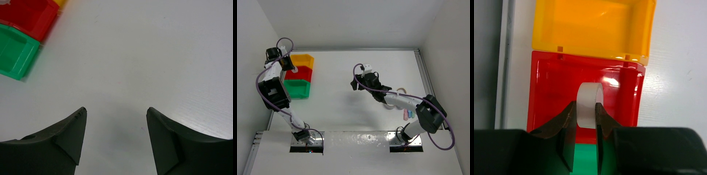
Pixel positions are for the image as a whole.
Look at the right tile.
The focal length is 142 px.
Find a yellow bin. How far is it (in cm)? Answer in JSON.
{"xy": [590, 29], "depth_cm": 26.3}
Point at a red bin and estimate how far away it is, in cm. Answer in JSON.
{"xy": [554, 84], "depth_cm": 25.1}
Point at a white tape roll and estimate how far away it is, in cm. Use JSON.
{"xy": [589, 105], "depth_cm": 13.9}
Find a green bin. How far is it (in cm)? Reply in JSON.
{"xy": [583, 160], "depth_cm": 27.4}
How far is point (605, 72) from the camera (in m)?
0.266
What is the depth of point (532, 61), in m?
0.185
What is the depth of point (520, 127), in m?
0.257
